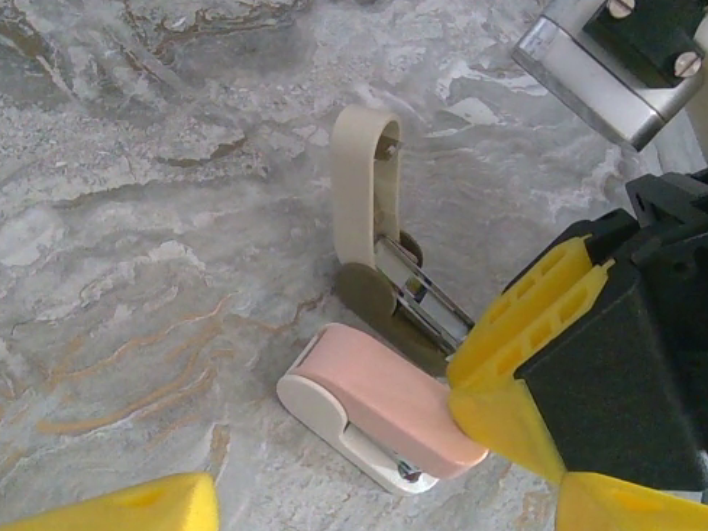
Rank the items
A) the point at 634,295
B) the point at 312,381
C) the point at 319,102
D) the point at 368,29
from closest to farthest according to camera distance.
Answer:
the point at 634,295 < the point at 312,381 < the point at 319,102 < the point at 368,29

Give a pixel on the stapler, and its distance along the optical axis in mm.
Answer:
(380, 407), 169 mm

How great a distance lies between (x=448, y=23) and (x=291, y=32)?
11.7cm

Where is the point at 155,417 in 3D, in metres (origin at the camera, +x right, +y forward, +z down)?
(-0.061, 0.174, 0.047)

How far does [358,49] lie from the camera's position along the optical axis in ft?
0.994

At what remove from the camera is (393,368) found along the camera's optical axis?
0.584 ft

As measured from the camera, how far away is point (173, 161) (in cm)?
22.2

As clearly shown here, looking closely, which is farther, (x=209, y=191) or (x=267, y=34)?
(x=267, y=34)

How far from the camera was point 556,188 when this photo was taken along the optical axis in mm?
324

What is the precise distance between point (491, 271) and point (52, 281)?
0.183m

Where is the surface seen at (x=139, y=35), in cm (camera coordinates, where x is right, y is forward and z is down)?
(-8.9, 24.4, -9.6)

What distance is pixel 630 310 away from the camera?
128 mm

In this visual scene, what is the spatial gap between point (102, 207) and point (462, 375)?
0.135m

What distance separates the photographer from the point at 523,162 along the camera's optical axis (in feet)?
1.057

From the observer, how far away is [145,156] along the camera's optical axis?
0.217m

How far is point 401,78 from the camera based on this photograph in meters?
0.308

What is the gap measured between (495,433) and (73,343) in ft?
0.422

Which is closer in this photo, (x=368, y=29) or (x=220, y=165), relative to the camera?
(x=220, y=165)
